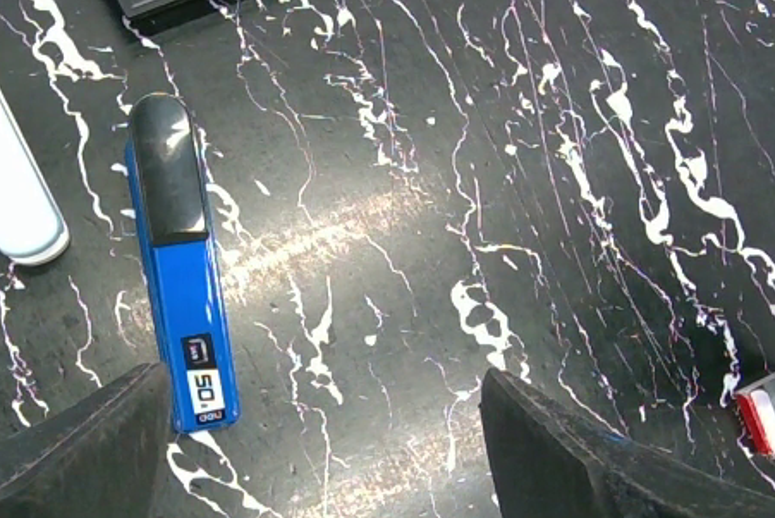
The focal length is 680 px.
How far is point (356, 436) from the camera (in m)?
0.34
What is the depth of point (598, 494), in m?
0.08
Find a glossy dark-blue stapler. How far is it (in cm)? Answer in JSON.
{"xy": [183, 289], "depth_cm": 28.7}
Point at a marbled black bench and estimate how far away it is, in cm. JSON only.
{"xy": [518, 195], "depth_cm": 37.7}
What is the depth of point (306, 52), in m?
0.36
